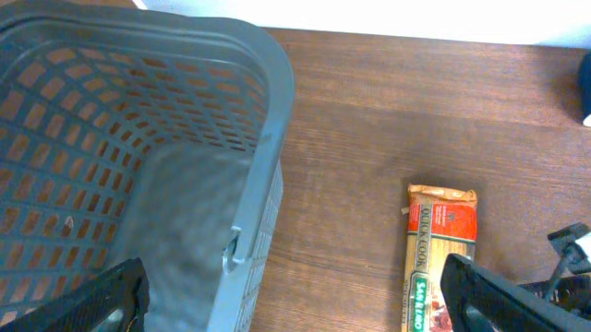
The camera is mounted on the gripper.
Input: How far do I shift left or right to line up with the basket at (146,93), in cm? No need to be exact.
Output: left: 18
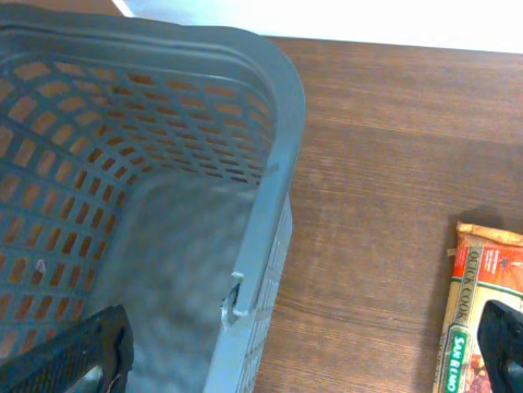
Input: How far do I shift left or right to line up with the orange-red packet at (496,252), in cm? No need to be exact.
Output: right: 22
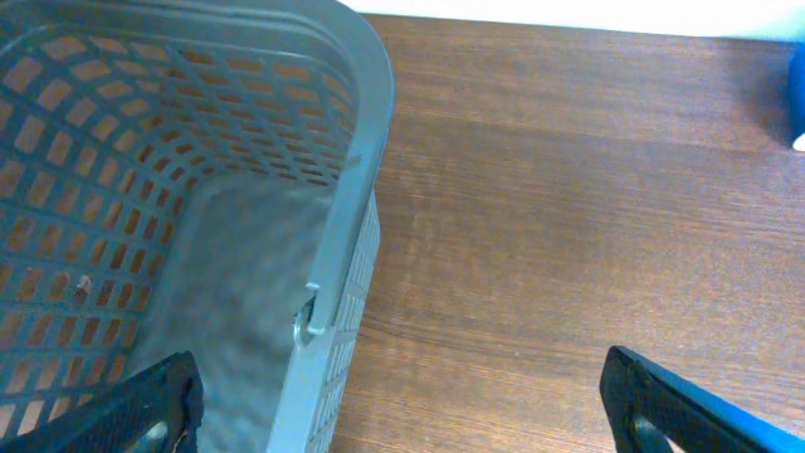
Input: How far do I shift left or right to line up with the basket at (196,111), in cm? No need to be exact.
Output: left: 18
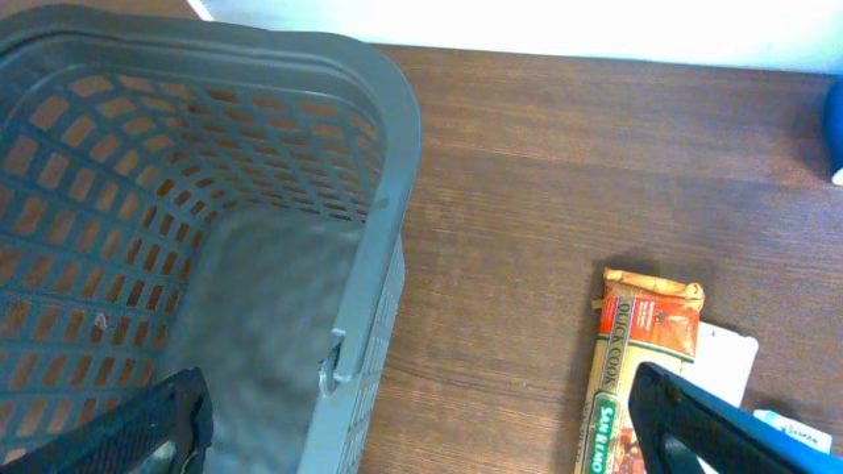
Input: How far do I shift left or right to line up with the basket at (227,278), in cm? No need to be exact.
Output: left: 22
